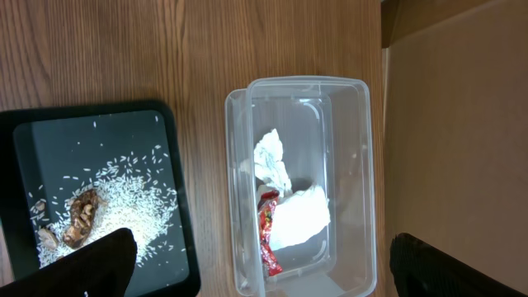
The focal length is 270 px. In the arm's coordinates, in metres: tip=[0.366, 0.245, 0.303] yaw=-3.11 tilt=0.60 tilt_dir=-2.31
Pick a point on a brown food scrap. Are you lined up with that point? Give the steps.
Brown food scrap: pixel (85, 205)
Where the gripper would land if lowered vertically: (169, 165)
Gap right in the picture ≈ -0.098 m
Gap up in the picture ≈ -0.043 m
Picture right, in the arm's axes = (cos(yaw), sin(yaw)) = (cos(-3.11), sin(-3.11)) = (-1.000, -0.032)
Picture up, in the arm's axes = (-sin(yaw), cos(yaw)) = (0.032, -1.000)
Move = gap right * picture right + gap up * picture up = -0.098 * (-1.000, -0.032) + (-0.043) * (0.032, -1.000) = (0.097, 0.046) m
Target = tip + move = (0.366, 0.245) + (0.097, 0.046) = (0.463, 0.291) m
Length of the move = sqrt(0.097^2 + 0.046^2) = 0.107 m
Lined up (within 0.02 m)? 0.107 >= 0.02, so no
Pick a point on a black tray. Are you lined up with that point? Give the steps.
Black tray: pixel (22, 178)
Where the gripper would land if lowered vertically: (169, 165)
Gap right in the picture ≈ -0.162 m
Gap up in the picture ≈ -0.010 m
Picture right, in the arm's axes = (cos(yaw), sin(yaw)) = (cos(-3.11), sin(-3.11)) = (-1.000, -0.032)
Picture up, in the arm's axes = (-sin(yaw), cos(yaw)) = (0.032, -1.000)
Move = gap right * picture right + gap up * picture up = -0.162 * (-1.000, -0.032) + (-0.010) * (0.032, -1.000) = (0.162, 0.015) m
Target = tip + move = (0.366, 0.245) + (0.162, 0.015) = (0.528, 0.260) m
Length of the move = sqrt(0.162^2 + 0.015^2) = 0.163 m
Lined up (within 0.02 m)? 0.163 >= 0.02, so no
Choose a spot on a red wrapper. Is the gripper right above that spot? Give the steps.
Red wrapper: pixel (270, 197)
Where the gripper would land if lowered vertically: (169, 165)
Gap right in the picture ≈ 0.129 m
Gap up in the picture ≈ -0.044 m
Picture right, in the arm's axes = (cos(yaw), sin(yaw)) = (cos(-3.11), sin(-3.11)) = (-1.000, -0.032)
Picture up, in the arm's axes = (-sin(yaw), cos(yaw)) = (0.032, -1.000)
Move = gap right * picture right + gap up * picture up = 0.129 * (-1.000, -0.032) + (-0.044) * (0.032, -1.000) = (-0.130, 0.040) m
Target = tip + move = (0.366, 0.245) + (-0.130, 0.040) = (0.236, 0.285) m
Length of the move = sqrt((-0.130)^2 + 0.040^2) = 0.136 m
Lined up (within 0.02 m)? 0.136 >= 0.02, so no
